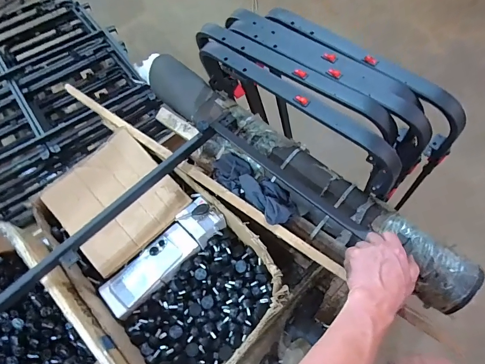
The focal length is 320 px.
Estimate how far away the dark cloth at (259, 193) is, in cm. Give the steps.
Edges: (218, 159), (291, 218)
Physical span ≈ 20.9 cm
Span in the image = √((291 − 218)² + (218 − 159)²) = 94 px
Distance from the camera = focal length × physical span / span in the image = 320 × 20.9 / 94 = 71.1 cm
